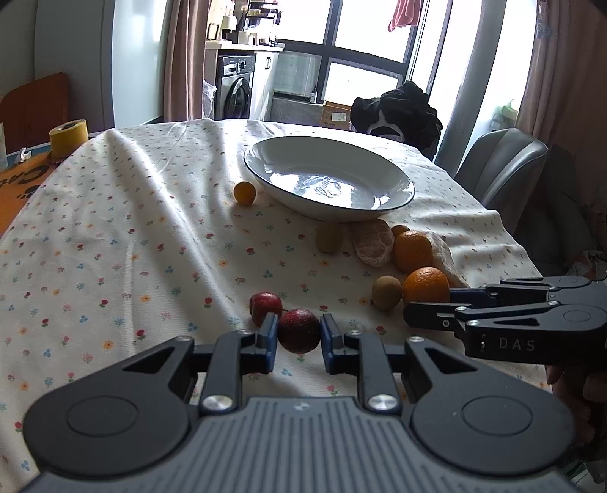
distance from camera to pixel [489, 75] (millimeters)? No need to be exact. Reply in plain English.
Its depth is about 908 mm.
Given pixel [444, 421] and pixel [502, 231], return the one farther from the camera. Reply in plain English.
Pixel [502, 231] is the more distant one.
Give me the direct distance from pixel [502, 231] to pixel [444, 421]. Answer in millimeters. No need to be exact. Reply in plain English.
Around 447 mm, point to point.
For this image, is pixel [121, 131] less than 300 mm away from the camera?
No
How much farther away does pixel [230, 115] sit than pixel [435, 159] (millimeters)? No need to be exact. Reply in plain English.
Pixel [230, 115] is farther by 425 mm.
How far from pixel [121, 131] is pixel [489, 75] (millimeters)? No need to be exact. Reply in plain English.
About 1467 mm apart.
